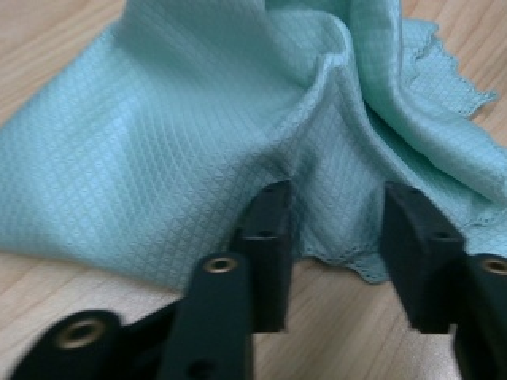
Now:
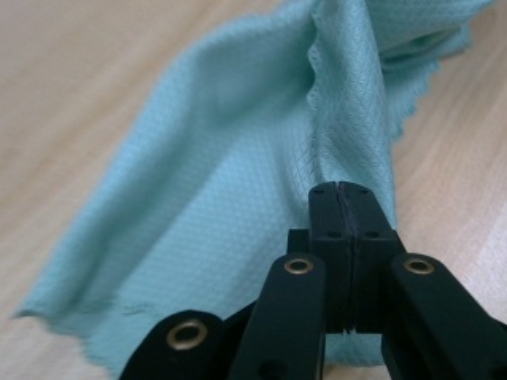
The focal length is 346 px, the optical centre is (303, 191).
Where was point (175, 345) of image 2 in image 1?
on the gripper
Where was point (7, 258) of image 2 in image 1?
out of view
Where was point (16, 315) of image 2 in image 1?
out of view
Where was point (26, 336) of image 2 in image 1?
out of view
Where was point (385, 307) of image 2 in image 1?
on the gripper
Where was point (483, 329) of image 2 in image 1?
on the gripper
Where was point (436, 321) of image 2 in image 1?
on the gripper
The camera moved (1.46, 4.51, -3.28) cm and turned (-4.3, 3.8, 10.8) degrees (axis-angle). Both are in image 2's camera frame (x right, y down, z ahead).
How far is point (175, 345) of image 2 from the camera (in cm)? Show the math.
In image 1: it moves with the camera, so can't triangulate
Depth ≈ 5.4 cm
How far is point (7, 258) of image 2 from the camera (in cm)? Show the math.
In image 1: out of view, so can't triangulate
Depth ≈ 12.5 cm
